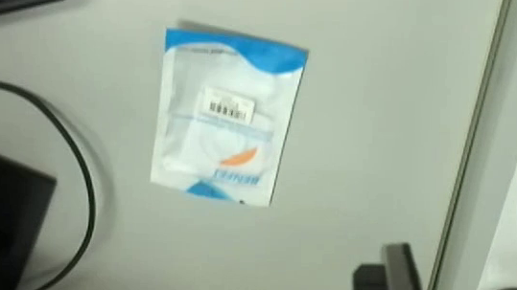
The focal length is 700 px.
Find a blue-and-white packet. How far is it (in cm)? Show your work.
Location: (227, 124)
Endpoints: (158, 103), (288, 128)
Size in the image = √((288 − 158)² + (128 − 103)²) = 132 px
Real size ≈ 14.1 cm
Distance = focal length × real size ÷ size in the image = 700 × 14.1 ÷ 132 = 74.8 cm
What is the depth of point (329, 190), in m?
0.798
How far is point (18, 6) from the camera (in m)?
0.689
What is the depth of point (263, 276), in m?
0.878
